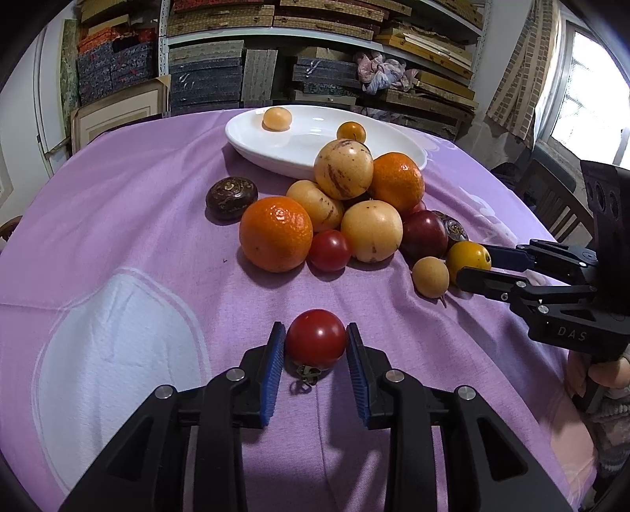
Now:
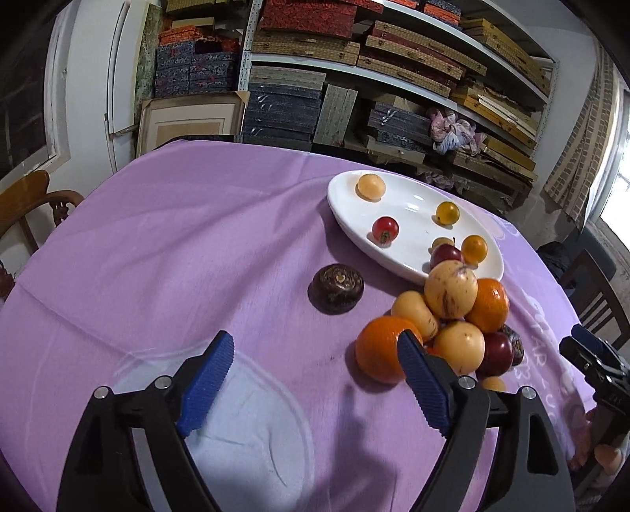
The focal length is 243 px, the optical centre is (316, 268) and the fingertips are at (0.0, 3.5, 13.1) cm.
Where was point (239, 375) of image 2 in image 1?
[136, 293]
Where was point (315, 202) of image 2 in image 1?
[224, 143]
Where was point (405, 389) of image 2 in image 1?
[308, 278]
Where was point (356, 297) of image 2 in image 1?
[248, 201]
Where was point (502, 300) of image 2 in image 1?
[410, 170]
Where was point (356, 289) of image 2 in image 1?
[247, 194]
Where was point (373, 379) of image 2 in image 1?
[267, 271]
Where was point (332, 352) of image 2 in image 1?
[226, 255]
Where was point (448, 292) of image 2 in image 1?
[332, 165]
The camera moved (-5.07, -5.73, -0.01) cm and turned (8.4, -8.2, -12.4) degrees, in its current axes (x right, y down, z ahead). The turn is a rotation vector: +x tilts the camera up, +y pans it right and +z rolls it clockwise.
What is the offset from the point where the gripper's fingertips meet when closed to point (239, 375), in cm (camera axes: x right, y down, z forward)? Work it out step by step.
Match in image 1: (136, 293)
Lens distortion: too large to triangulate
Estimated depth ≈ 14.2 cm
Right of the camera ≈ -5.0 cm
Down from the camera ≈ 6.9 cm
Offset = (right, down, depth) - fingertips = (-5.0, 6.9, 14.2) - (0.0, 3.5, 13.1) = (-5.0, 3.4, 1.1) cm
Is that point where the fingertips would close? no
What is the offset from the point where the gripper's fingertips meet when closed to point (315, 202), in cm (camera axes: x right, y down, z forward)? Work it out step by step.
Match in image 1: (224, 143)
Lens distortion: too large to triangulate
Estimated depth ≈ 30.9 cm
Right of the camera ≈ 0.0 cm
Down from the camera ≈ -8.6 cm
Offset = (right, down, depth) - fingertips = (0.0, -8.6, 30.9) - (0.0, 3.5, 13.1) = (0.0, -12.1, 17.8) cm
Is that point where the fingertips would close? no
